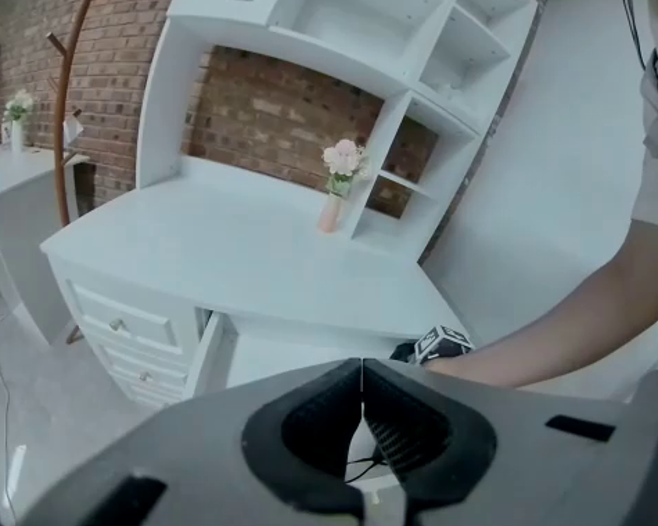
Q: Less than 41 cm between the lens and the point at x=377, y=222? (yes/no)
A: no
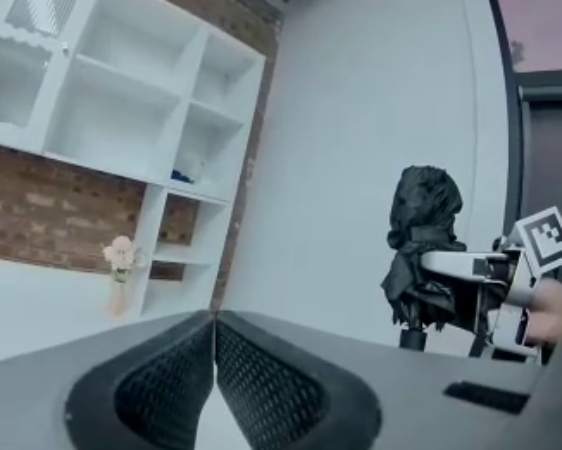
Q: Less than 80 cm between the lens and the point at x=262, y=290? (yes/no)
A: no
